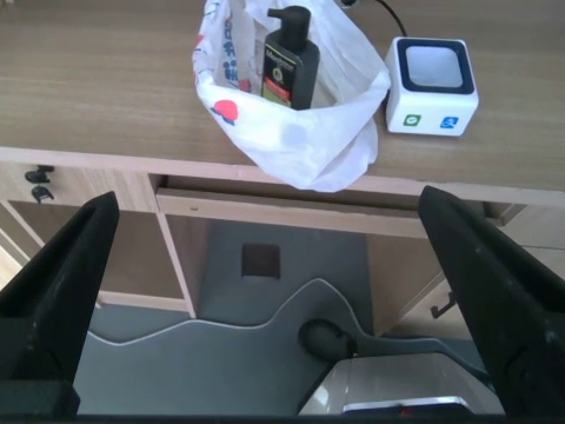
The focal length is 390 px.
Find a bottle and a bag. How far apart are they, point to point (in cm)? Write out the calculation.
Bottle: pixel (292, 52), depth ≈ 42.6 cm
Bag: pixel (310, 146), depth ≈ 39.3 cm
Difference in the image plane ≈ 11.2 cm
Depth difference = 42.6 − 39.3 = 3.3 cm
Distance = √(difference in the image plane² + depth difference²) = √(11.2² + 3.3²) = 11.7 cm
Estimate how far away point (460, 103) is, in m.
0.451
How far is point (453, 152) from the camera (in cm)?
47.6
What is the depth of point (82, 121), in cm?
50.6
